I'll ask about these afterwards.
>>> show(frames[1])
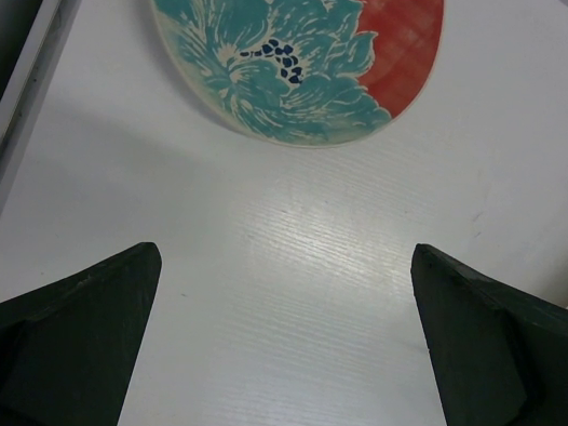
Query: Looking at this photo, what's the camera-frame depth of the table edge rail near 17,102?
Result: 284 millimetres.
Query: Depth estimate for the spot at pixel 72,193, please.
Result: 285 millimetres.
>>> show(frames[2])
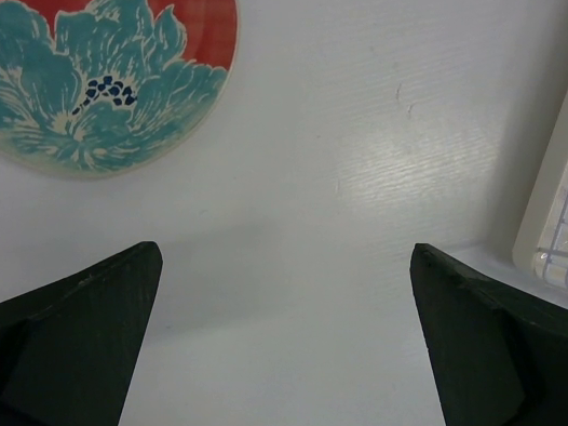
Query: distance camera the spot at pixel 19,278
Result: 330 millimetres.
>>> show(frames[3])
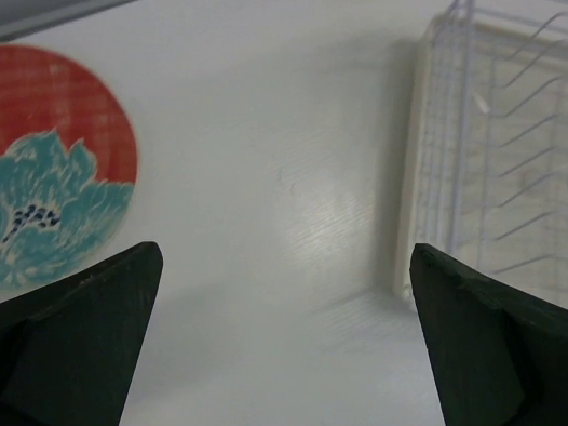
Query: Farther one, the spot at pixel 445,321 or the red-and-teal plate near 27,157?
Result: The red-and-teal plate near 27,157.
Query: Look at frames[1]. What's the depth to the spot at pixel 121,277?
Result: 121 millimetres.
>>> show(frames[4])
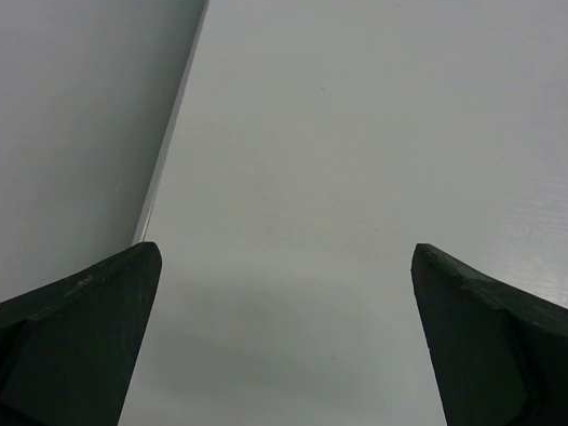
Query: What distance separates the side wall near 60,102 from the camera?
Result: 377 millimetres.
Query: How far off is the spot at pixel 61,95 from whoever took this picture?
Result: 377 millimetres.
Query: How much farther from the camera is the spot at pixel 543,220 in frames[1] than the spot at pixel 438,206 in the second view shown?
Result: 55 millimetres.
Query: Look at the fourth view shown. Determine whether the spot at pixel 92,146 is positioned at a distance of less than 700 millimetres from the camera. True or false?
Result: True.
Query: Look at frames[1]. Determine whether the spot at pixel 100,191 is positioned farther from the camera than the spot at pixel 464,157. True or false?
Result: False.
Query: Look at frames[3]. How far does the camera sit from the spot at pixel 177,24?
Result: 411 millimetres.
